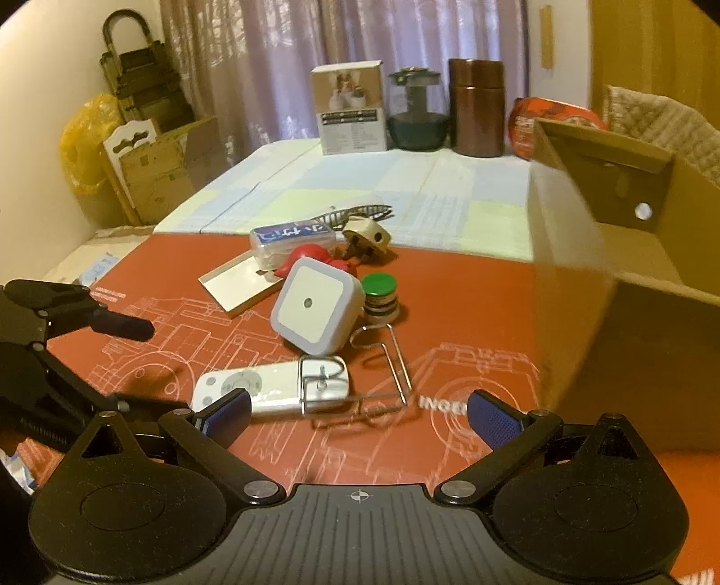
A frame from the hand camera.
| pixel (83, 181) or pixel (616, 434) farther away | pixel (83, 181) |
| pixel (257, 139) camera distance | 1.64 m |
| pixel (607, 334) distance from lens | 0.12 m |
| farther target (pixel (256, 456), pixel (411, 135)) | pixel (411, 135) |
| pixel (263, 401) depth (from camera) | 0.22 m |
